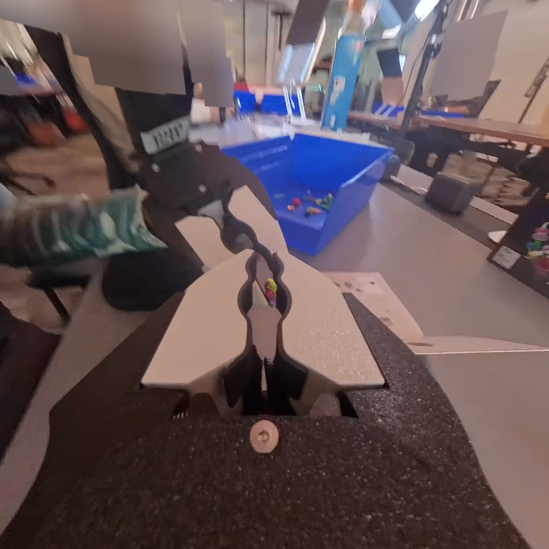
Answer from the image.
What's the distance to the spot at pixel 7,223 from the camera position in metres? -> 0.241
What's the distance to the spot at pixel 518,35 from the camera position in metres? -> 3.479
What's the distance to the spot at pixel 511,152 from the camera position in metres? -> 1.414
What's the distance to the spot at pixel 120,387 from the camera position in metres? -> 0.062
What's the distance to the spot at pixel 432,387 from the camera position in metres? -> 0.066
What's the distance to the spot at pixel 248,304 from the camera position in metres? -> 0.104
